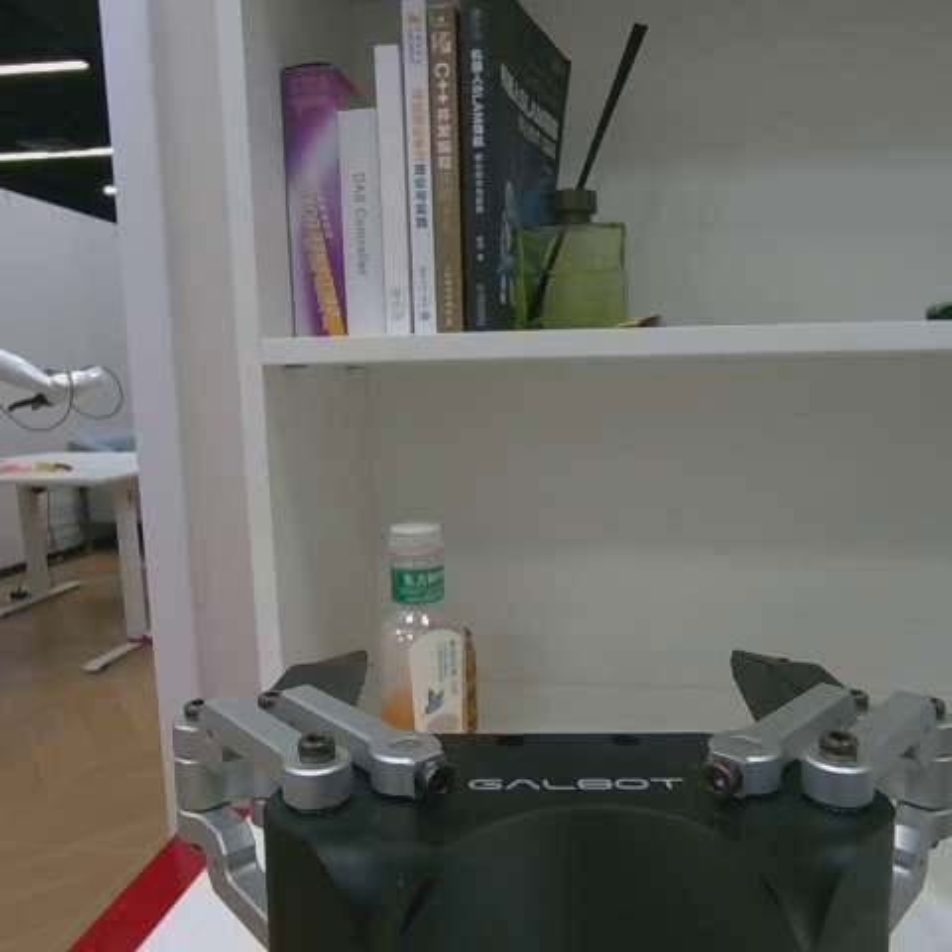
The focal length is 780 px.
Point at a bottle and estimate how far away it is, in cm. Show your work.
Pixel: (425, 653)
Edges: (381, 626), (461, 626)
Size in the image = 461 - 381 = 80 px
Actual size: about 6.0 cm
Depth = focal length * actual size / size in the image = 780 * 6.0 / 80 = 58.5 cm
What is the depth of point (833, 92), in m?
0.696
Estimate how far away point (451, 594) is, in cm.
81.2
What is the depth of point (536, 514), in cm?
78.8
